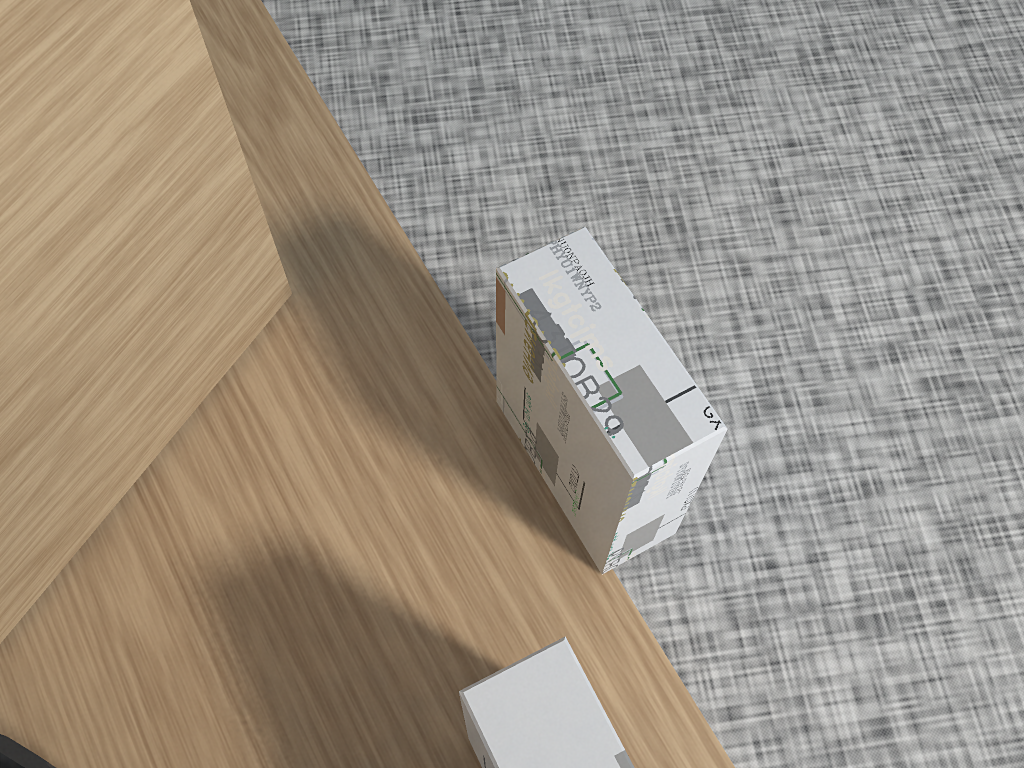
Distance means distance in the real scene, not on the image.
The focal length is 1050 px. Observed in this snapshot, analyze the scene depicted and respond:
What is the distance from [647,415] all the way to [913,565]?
0.134 meters

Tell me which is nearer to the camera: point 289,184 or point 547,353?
point 547,353

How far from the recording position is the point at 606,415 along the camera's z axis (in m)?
0.265

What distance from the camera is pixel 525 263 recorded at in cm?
28.4

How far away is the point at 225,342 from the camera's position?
353mm

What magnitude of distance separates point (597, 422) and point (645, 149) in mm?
184

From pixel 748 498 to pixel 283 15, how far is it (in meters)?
0.278

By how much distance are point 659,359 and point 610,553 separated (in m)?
0.073

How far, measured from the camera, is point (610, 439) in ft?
0.860

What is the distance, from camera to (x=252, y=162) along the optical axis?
407 millimetres

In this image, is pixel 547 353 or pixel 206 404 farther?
pixel 206 404

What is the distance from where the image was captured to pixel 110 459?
0.326m

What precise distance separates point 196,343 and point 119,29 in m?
0.120

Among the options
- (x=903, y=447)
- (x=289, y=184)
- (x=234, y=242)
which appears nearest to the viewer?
(x=234, y=242)

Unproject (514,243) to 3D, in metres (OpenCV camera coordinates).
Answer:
(0.001, -0.053, 0.395)

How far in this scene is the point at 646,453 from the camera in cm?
26.0

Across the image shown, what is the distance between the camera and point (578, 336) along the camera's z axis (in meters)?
0.275

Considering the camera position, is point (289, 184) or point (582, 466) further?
point (289, 184)

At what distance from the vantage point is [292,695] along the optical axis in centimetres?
32.0

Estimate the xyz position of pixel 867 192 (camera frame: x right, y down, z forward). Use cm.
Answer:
(13.8, -7.4, 40.6)

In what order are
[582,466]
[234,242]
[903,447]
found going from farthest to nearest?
[903,447] → [234,242] → [582,466]

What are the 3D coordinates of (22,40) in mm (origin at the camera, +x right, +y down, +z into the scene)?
(-100, -70, 215)

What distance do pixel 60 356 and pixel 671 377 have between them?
161 mm
